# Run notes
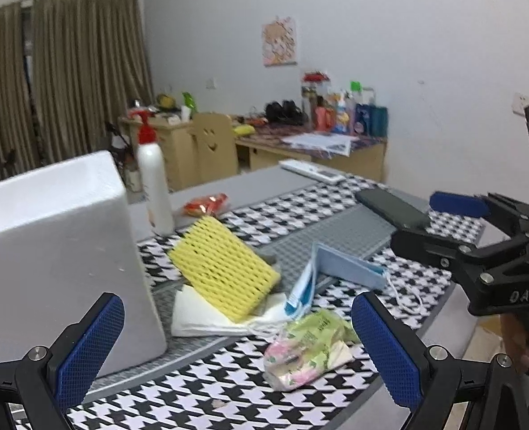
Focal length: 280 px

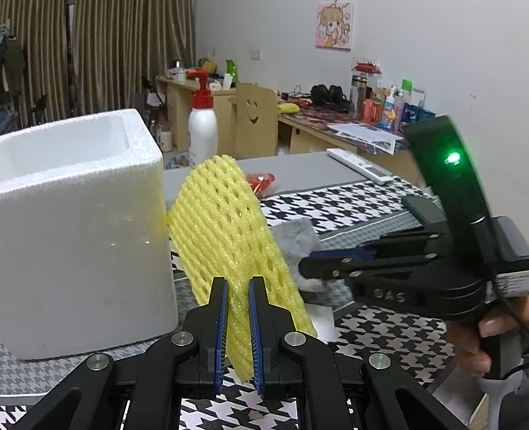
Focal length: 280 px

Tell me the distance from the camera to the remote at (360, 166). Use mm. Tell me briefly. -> The depth is 590 millimeters.
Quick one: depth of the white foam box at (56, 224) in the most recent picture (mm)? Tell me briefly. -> Depth: 122 millimeters.
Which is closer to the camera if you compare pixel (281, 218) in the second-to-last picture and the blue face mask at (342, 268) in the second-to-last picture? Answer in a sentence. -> The blue face mask at (342, 268) in the second-to-last picture is in front.
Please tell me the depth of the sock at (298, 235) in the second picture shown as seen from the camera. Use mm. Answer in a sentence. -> The sock at (298, 235) in the second picture shown sits about 247 millimeters away.
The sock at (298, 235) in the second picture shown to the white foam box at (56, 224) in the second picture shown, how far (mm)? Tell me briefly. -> 193 millimeters
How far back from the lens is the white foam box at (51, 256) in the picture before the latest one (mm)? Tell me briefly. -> It's 135 millimeters away.
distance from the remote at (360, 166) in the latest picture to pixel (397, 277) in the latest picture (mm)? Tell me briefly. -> Just about 488 millimeters.
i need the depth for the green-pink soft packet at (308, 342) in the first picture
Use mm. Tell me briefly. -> Roughly 208 millimeters.
